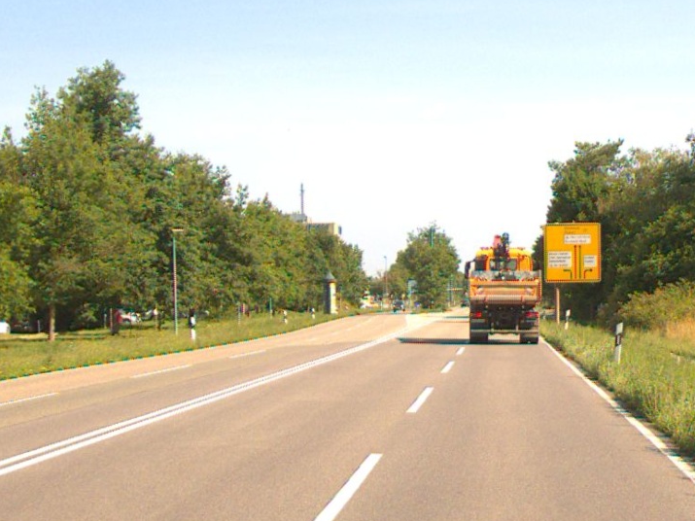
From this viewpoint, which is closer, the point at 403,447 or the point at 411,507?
the point at 411,507

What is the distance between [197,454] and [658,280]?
213ft

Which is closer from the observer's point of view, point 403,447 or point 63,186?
point 403,447

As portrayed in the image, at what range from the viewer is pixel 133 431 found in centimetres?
1814

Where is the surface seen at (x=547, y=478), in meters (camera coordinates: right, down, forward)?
(1.71, 1.78, 13.35)

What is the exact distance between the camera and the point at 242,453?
50.8 feet

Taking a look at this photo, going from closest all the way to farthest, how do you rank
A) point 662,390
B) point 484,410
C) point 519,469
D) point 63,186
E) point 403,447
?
point 519,469 → point 403,447 → point 662,390 → point 484,410 → point 63,186

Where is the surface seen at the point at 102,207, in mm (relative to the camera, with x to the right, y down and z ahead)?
(-11222, -2331, 74615)

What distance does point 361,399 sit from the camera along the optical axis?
77.6 feet

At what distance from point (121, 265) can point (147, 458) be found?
60078 mm

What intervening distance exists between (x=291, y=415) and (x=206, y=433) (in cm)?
272

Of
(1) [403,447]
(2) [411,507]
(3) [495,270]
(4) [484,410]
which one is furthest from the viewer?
(3) [495,270]

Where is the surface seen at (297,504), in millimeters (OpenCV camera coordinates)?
(-361, 1719, 11681)

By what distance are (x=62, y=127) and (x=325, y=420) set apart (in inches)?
2245

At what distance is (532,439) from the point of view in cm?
1701

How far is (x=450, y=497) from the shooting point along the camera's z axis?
39.5 feet

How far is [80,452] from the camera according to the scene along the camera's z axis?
51.5 feet

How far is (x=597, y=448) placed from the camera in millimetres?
16097

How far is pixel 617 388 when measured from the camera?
84.0 ft

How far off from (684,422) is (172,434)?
18.7ft

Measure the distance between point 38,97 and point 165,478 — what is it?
208 feet

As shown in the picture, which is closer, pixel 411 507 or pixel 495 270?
pixel 411 507

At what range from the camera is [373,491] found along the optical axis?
12516 millimetres
